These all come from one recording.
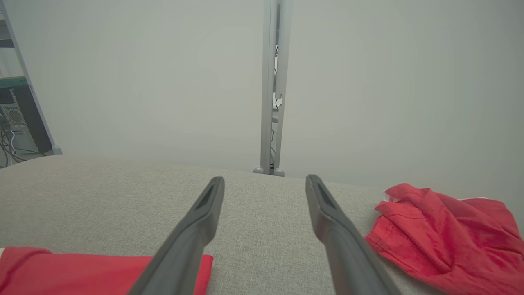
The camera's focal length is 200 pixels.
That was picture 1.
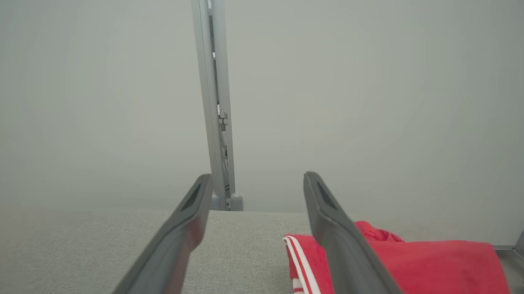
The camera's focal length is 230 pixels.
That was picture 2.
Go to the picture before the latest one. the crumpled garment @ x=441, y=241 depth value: 23 centimetres
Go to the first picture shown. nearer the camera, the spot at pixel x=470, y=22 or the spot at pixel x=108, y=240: the spot at pixel x=108, y=240
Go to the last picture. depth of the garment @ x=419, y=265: 22 centimetres
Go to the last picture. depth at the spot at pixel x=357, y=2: 49 centimetres
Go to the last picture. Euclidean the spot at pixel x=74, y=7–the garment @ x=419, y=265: 83 centimetres
